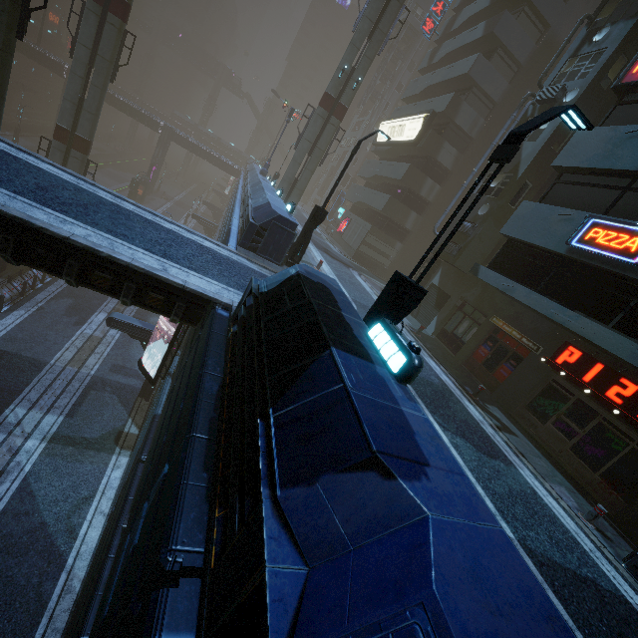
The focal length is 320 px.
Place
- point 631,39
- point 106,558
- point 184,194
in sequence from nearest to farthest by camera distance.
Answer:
point 106,558, point 631,39, point 184,194

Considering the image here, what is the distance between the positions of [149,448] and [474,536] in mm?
11003

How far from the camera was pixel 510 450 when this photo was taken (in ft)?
33.9

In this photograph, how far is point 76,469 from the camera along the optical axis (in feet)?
47.5

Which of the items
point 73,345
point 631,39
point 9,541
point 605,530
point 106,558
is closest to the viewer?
point 106,558

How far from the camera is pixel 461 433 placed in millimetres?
9273

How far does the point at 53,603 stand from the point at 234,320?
12.3 metres

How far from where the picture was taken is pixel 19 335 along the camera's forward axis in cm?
1877

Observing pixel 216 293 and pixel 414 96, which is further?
pixel 414 96

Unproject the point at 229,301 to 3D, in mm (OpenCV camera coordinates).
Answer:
(-2360, -461, 8438)

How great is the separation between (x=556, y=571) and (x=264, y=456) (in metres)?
6.84

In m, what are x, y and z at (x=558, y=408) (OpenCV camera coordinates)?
(9.22, 3.43, 12.27)

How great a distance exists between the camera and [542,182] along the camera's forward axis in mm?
16250

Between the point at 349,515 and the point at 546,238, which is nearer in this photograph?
the point at 349,515

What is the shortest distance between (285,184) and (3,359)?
868 inches

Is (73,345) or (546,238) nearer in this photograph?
(546,238)

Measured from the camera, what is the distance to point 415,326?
61.8 feet

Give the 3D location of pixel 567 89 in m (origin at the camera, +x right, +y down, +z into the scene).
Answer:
(11.98, -11.07, 15.37)

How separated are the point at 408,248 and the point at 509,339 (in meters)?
18.3

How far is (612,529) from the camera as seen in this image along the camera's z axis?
9062 millimetres

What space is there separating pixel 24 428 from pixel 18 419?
0.65 meters

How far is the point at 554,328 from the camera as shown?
13.1 m

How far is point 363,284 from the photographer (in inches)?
861
